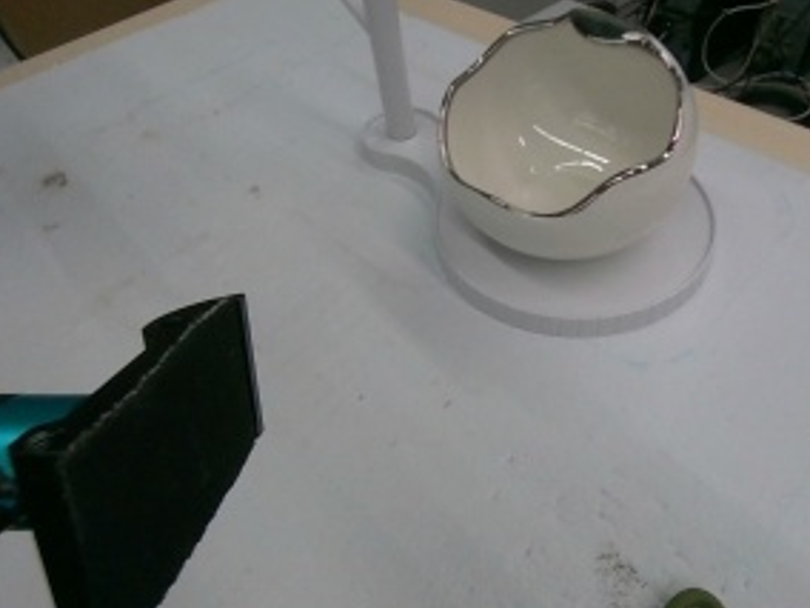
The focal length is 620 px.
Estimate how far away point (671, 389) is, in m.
0.301
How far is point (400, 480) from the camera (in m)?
0.278
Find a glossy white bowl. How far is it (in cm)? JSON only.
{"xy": [571, 127], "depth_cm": 35.5}
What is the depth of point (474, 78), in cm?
33.7
